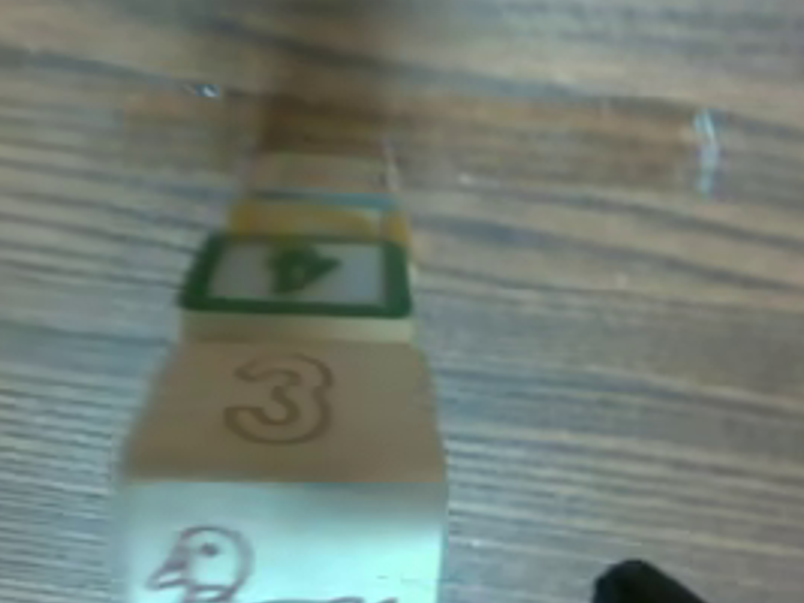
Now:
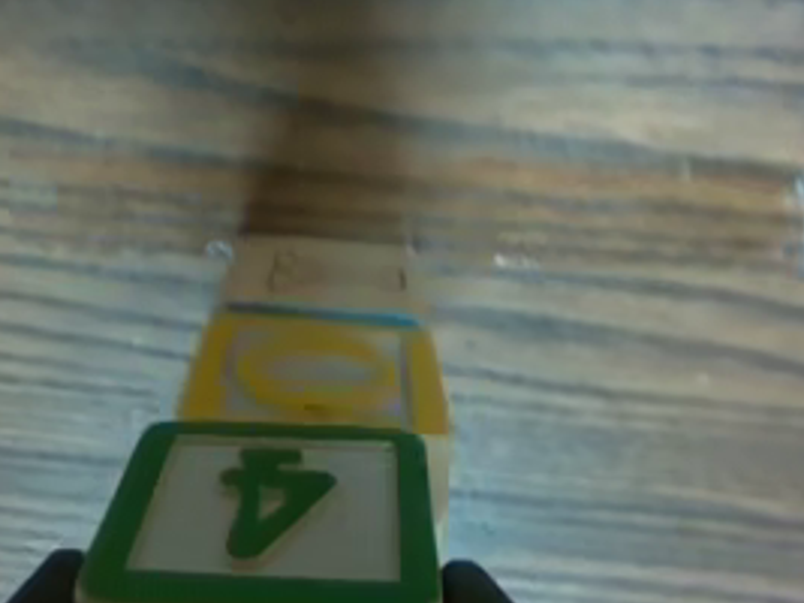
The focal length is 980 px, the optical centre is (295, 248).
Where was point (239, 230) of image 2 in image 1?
[256, 150]
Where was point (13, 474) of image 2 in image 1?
[68, 351]
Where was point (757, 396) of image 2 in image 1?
[665, 292]
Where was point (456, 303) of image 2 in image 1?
[429, 212]
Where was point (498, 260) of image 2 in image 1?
[462, 178]
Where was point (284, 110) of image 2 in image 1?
[295, 54]
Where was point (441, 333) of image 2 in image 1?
[416, 230]
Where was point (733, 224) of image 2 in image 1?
[645, 152]
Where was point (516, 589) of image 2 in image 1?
[473, 449]
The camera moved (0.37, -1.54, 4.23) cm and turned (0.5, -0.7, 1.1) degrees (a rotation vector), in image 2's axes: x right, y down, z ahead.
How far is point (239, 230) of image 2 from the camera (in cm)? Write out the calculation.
In image 1: (256, 150)
Lens distortion: small
With the camera's turn undone = (256, 150) rotated by (-0.5, 0.7, -1.1) degrees = (266, 159)
Parallax in y = 159 - 230 = -71 px
Pixels from centre = 159 - 248 = -89 px
Depth = (focal length × move down - pixels from centre × move ahead) / parallax = (980 × (-1.54) - (-89) × 4.23) / (-71) = (-1509.2 - (-376.47)) / (-71) = -1132.73 / (-71) = 16.0 cm
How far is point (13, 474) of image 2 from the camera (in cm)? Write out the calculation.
In image 1: (68, 351)
Lens distortion: small
With the camera's turn undone = (68, 351) rotated by (-0.5, 0.7, -1.1) degrees = (82, 364)
Parallax in y = 364 - 474 = -110 px
Pixels from centre = 364 - 248 = 116 px
Depth = (focal length × move down - pixels from centre × move ahead) / parallax = (980 × (-1.54) - 116 × 4.23) / (-110) = (-1509.2 - 490.68) / (-110) = -1999.88 / (-110) = 18.2 cm
